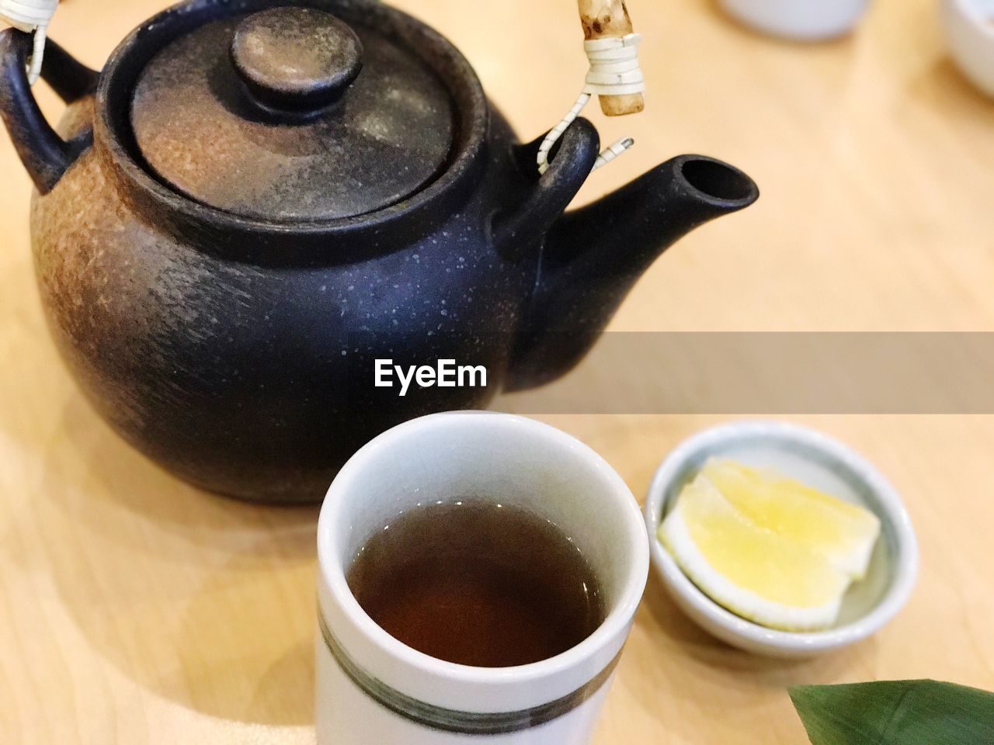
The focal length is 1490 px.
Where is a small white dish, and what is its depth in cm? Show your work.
Location: (819, 475)
Edges: (664, 461), (907, 598)
Span in the image = √((907 - 664)² + (598 - 461)²) = 279 px
Real span ≈ 8.3 cm
Depth = focal length × real span / span in the image = 1490 × 8.3 / 279 = 44.3 cm
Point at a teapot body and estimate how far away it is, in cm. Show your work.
Location: (265, 328)
Edges: (50, 323), (508, 336)
Span in the image = √((508 - 50)² + (336 - 323)²) = 458 px
Real span ≈ 12.0 cm
Depth = focal length × real span / span in the image = 1490 × 12.0 / 458 = 39.0 cm
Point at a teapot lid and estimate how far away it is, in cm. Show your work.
Location: (292, 116)
Edges: (131, 107), (453, 128)
Span in the image = √((453 - 131)² + (128 - 107)²) = 323 px
Real span ≈ 8.5 cm
Depth = focal length × real span / span in the image = 1490 × 8.5 / 323 = 39.2 cm
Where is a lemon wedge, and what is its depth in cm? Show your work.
Location: (749, 564)
Edges: (670, 513), (835, 618)
Span in the image = √((835 - 670)² + (618 - 513)²) = 196 px
Real span ≈ 5.6 cm
Depth = focal length × real span / span in the image = 1490 × 5.6 / 196 = 42.6 cm
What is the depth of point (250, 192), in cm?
37.9
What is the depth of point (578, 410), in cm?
50.3
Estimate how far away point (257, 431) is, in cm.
39.6
